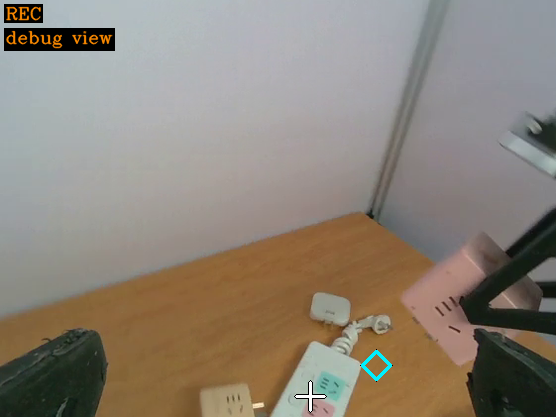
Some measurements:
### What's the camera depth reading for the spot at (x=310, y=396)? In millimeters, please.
about 484 millimetres

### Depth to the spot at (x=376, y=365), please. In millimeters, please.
about 574 millimetres

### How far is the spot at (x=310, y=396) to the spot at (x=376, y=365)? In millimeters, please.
about 138 millimetres

